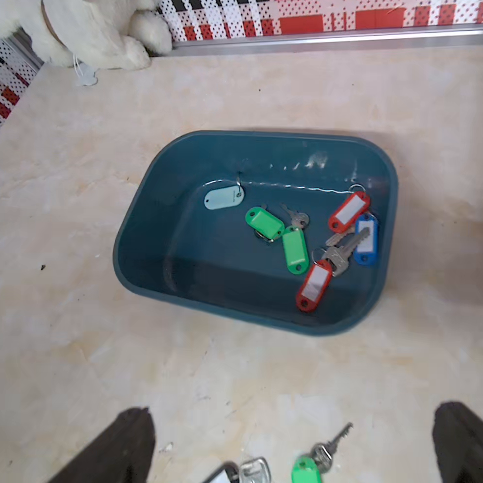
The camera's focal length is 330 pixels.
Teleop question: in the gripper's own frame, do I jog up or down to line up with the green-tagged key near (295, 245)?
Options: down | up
down
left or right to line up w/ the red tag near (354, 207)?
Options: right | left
right
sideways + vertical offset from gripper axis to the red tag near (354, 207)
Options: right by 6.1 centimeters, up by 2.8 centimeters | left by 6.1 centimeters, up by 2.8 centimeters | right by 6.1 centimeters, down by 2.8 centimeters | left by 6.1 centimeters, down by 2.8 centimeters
right by 6.1 centimeters, down by 2.8 centimeters
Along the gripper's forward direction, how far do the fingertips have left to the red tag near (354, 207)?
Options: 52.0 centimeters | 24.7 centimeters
24.7 centimeters
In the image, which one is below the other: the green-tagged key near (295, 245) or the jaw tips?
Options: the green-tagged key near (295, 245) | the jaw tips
the jaw tips
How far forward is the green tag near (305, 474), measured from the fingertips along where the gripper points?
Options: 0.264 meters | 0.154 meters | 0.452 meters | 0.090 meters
0.090 meters
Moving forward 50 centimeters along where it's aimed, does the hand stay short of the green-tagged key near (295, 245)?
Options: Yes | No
No
